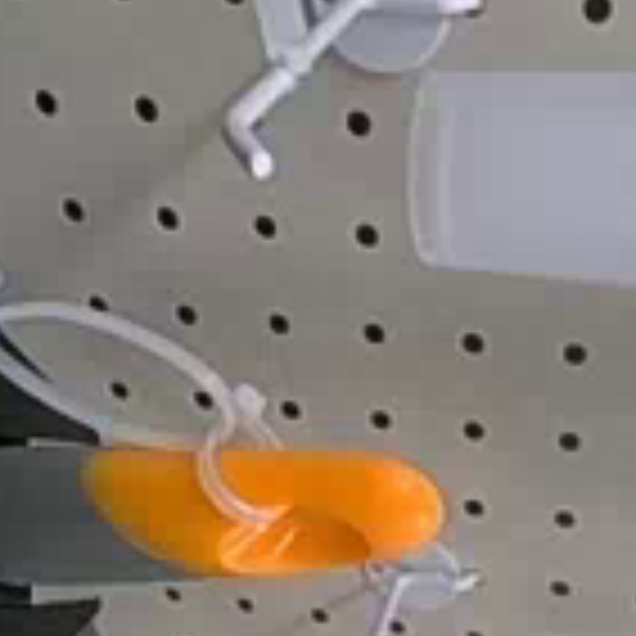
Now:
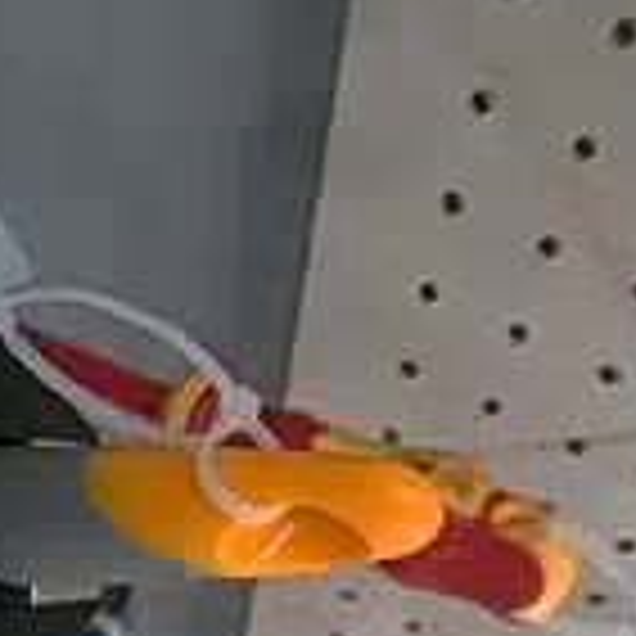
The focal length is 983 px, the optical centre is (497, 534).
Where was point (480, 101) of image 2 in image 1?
[120, 388]
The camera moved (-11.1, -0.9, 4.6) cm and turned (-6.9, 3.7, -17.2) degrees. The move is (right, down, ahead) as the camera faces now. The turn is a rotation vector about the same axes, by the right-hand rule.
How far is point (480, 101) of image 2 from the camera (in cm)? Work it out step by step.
In image 1: (120, 388)
Lens distortion: small
Without the rotation = (120, 388) rotated by (6.9, -3.7, 17.2) degrees = (115, 138)
Shift in x = 115 - 480 = -365 px
Pixels from centre = 115 - 497 = -382 px
Depth = (focal length * move right - pixels from centre * move ahead) / shift = (983 * (-11.1) - (-382) * 4.6) / (-365) = (-10911.3 - (-1757.2)) / (-365) = -9154.1 / (-365) = 25.1 cm
